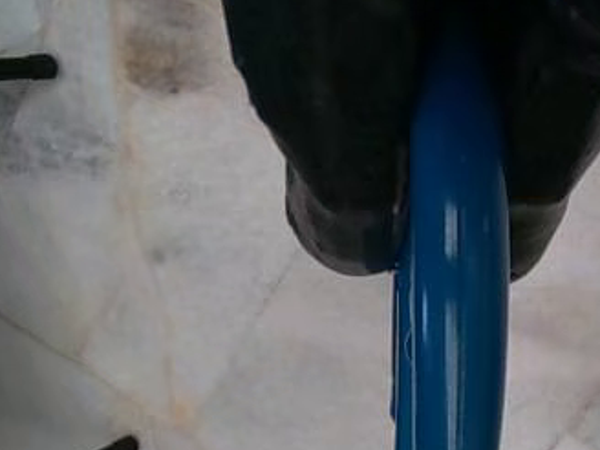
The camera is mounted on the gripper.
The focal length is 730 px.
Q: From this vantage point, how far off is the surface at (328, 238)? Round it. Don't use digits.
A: eight centimetres
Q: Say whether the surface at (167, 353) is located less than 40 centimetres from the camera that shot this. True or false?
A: false
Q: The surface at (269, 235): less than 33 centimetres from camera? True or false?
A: false
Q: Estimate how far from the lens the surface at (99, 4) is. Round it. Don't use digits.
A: seventy-six centimetres
